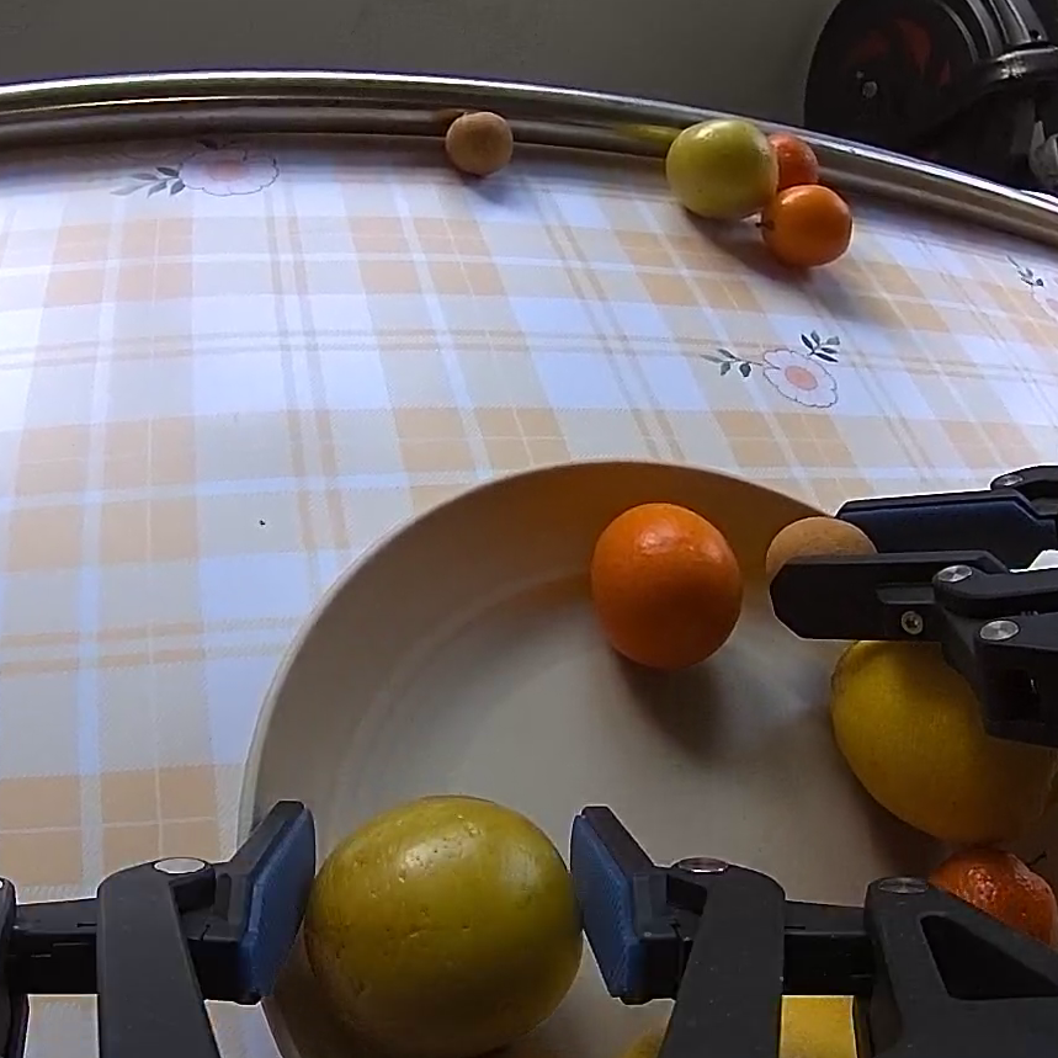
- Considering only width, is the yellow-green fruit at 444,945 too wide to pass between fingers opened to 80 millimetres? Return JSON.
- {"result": false}
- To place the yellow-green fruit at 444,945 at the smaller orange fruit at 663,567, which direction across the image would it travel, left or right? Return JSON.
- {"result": "right"}
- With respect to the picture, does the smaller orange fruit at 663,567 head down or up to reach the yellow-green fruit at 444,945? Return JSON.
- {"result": "down"}
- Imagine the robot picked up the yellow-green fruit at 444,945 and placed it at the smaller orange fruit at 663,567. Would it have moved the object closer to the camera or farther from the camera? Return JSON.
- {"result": "farther"}
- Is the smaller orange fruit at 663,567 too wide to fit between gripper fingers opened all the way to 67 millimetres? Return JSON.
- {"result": false}
